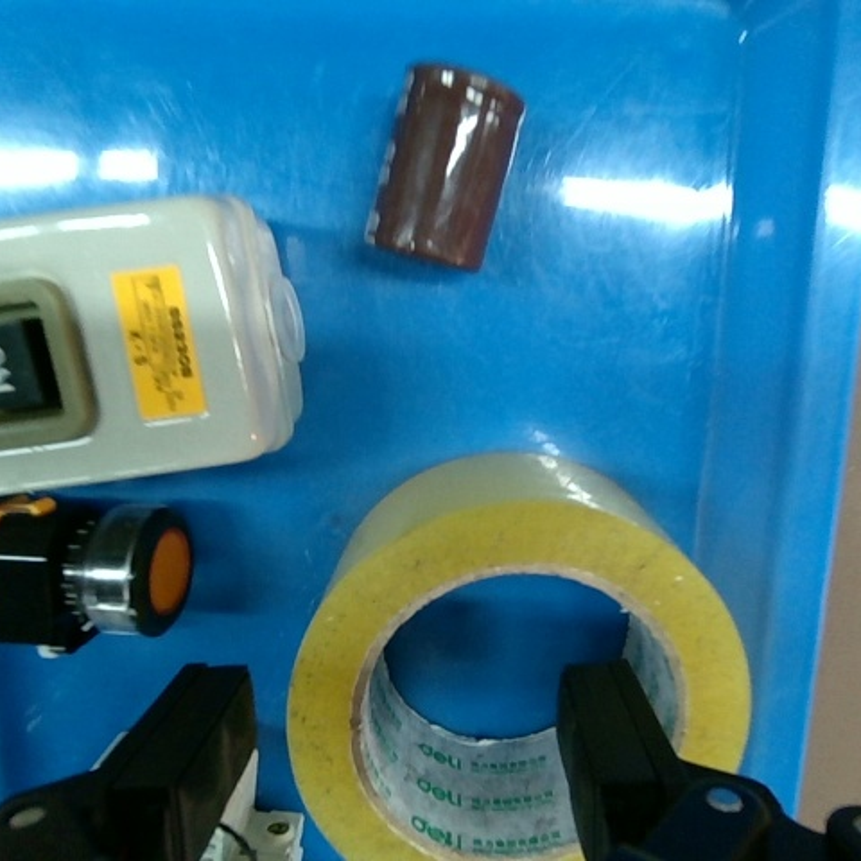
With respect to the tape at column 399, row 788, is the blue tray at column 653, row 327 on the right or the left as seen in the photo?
right
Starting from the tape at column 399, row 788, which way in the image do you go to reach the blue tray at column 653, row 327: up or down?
up
